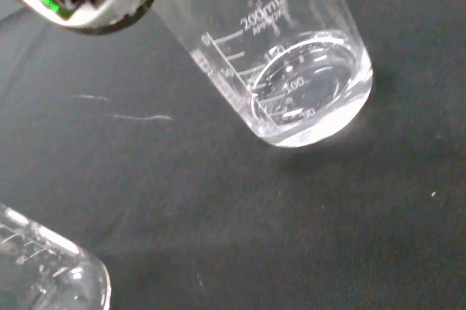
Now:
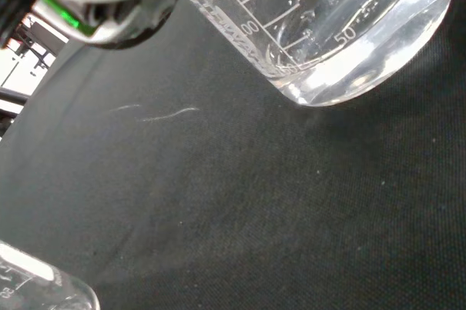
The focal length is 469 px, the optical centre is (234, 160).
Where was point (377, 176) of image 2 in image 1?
[319, 202]
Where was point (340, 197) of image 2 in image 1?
[295, 212]
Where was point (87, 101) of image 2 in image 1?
[36, 77]
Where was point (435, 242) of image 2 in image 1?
[351, 247]
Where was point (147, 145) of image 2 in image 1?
[124, 141]
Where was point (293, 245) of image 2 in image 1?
[265, 240]
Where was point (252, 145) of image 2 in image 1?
[227, 162]
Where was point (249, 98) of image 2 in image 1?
[220, 121]
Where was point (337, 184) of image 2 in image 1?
[293, 203]
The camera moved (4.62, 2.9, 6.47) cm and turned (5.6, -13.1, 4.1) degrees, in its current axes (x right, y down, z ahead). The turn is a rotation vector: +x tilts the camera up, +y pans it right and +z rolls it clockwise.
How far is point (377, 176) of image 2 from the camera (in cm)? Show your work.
In image 1: (319, 202)
Lens distortion: small
Corrected for the turn = (319, 202) rotated by (-5.6, 13.1, -4.1) degrees = (444, 243)
Shift in x = 444 - 377 = 67 px
Pixels from centre = 444 - 234 = 210 px
Depth = (focal length * move right - pixels from centre * move ahead) / shift = (469 * 4.62 - 210 * 6.47) / 67 = (2166.78 - 1358.7) / 67 = 808.08 / 67 = 12.1 cm
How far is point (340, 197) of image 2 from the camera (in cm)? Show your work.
In image 1: (295, 212)
Lens distortion: small
Corrected for the turn = (295, 212) rotated by (-5.6, 13.1, -4.1) degrees = (417, 255)
Shift in x = 417 - 340 = 77 px
Pixels from centre = 417 - 234 = 183 px
Depth = (focal length * move right - pixels from centre * move ahead) / shift = (469 * 4.62 - 183 * 6.47) / 77 = (2166.78 - 1184.01) / 77 = 982.77 / 77 = 12.8 cm
